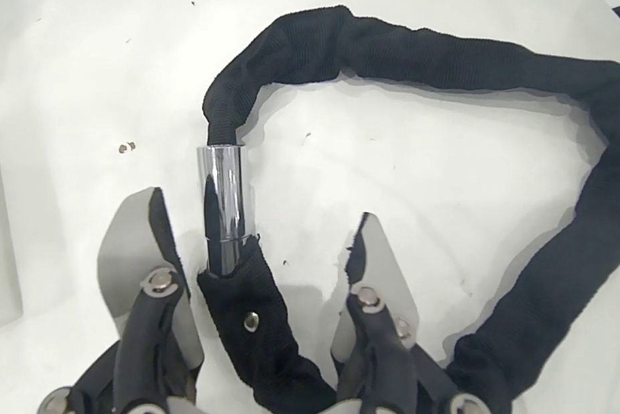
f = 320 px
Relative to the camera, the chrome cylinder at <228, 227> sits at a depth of 0.120 m.
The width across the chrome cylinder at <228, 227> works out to 0.016 m.
